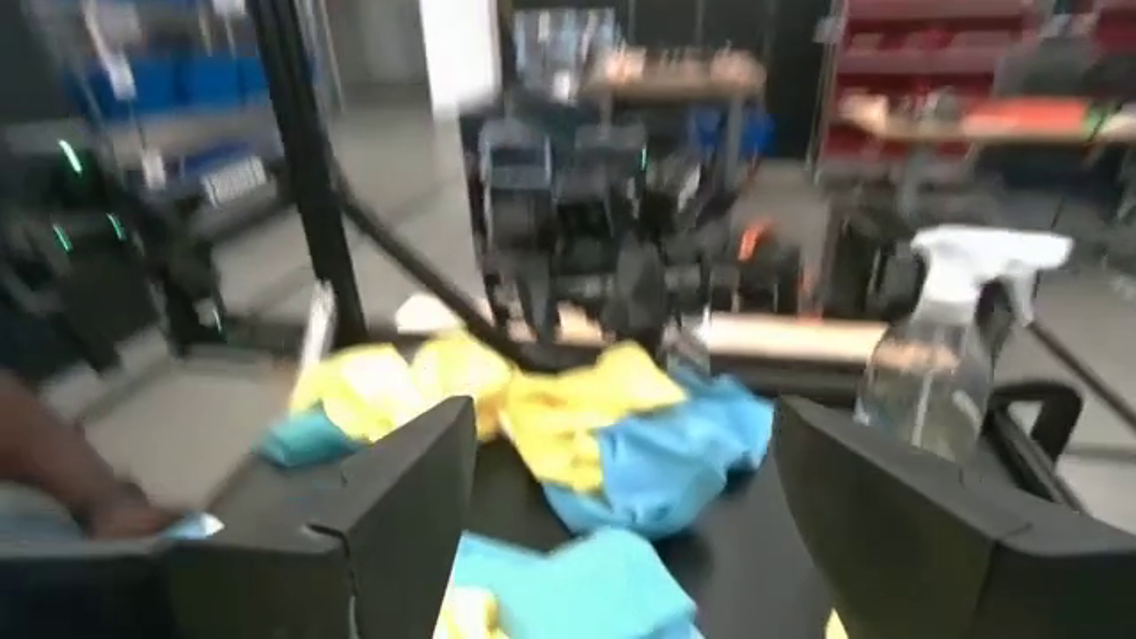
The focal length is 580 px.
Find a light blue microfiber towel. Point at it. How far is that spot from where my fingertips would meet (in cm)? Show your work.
Where the fingertips would meet: pixel (626, 420), depth ~ 10.9 cm
Light blue microfiber towel: pixel (671, 449), depth ~ 48.9 cm
Ahead = object depth - fingertip depth = 48.9 - 10.9 = 38.0 cm
Right of the fingertips ~ 7.5 cm
Down from the fingertips ~ 9.0 cm
Total distance = sqrt(ahead**2 + right**2 + down**2) = sqrt(38.0**2 + 7.5**2 + 9.0**2) = 39.8 cm
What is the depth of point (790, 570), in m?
0.45
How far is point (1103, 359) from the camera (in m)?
2.25
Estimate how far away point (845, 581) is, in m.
0.08
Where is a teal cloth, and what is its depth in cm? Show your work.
Location: (306, 442)
Edge pixels: (303, 413), (317, 462)
Size in the image = sqrt((317 - 303)**2 + (462 - 413)**2) = 51 px
Real size ~ 5.1 cm
Distance from the camera = focal length * real size / size in the image = 580 * 5.1 / 51 = 58.0 cm
